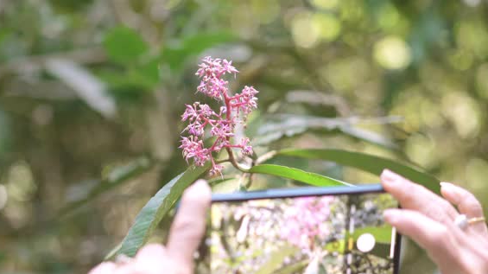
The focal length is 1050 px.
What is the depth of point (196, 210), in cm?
65.3
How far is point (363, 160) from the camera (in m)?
0.94
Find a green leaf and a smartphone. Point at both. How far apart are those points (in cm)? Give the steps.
Green leaf: pixel (368, 164), depth ≈ 94.5 cm
Smartphone: pixel (296, 246), depth ≈ 73.9 cm
Difference in the image plane ≈ 9.7 cm
Depth difference = 94.5 - 73.9 = 20.6 cm
Total distance = sqrt(difference in the image plane^2 + depth difference^2) = sqrt(9.7^2 + 20.6^2) = 22.8 cm
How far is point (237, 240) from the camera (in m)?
0.73
